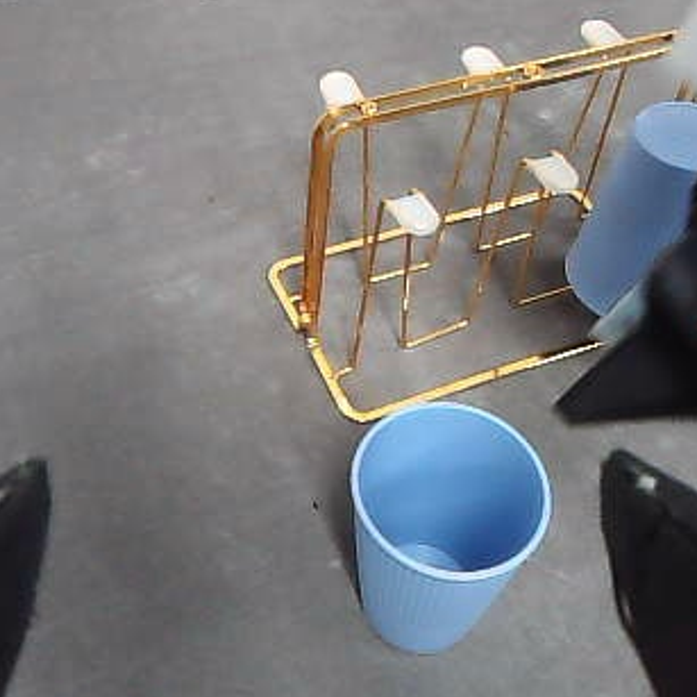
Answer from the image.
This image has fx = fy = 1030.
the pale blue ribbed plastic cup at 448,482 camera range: 0.489 m
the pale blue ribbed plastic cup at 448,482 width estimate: 0.079 m
